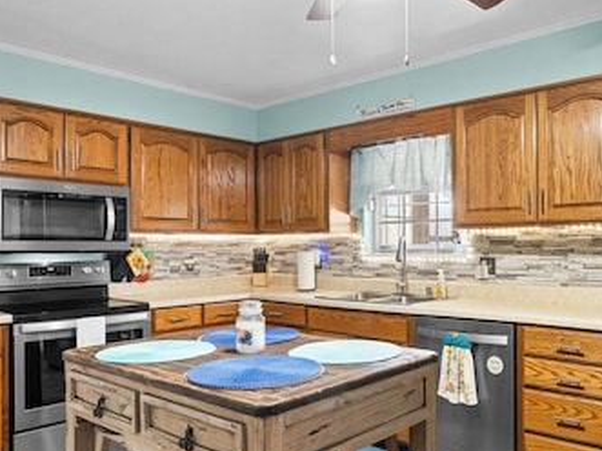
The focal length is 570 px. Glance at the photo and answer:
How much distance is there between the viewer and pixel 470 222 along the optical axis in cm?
332

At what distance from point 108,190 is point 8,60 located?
922 mm

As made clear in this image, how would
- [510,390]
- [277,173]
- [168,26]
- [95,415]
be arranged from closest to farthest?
[95,415]
[510,390]
[168,26]
[277,173]

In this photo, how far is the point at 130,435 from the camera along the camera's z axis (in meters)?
1.71

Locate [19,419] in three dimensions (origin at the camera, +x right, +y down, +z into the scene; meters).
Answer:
(-1.48, 1.04, 3.21)

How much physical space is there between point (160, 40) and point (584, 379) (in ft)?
9.80

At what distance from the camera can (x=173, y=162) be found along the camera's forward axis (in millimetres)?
4403

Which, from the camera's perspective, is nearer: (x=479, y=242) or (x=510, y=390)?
(x=510, y=390)

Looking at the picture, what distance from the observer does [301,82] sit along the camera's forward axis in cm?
432

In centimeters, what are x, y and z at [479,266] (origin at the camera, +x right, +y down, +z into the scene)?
(118, 27, 358)

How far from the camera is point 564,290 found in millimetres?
3106

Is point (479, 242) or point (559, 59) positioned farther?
point (479, 242)

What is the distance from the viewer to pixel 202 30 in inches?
132

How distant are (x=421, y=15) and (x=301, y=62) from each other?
1.07m

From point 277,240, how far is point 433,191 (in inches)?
65.7

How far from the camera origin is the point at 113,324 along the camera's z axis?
11.6ft

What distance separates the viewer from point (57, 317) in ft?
10.9

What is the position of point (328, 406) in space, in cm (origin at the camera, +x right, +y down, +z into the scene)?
(8, 47, 145)

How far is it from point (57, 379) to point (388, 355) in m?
2.33

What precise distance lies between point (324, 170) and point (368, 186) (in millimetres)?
358

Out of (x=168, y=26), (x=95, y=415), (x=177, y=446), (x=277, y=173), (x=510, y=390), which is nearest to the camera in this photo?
(x=177, y=446)

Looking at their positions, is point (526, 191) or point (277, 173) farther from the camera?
point (277, 173)

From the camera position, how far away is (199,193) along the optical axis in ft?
14.9
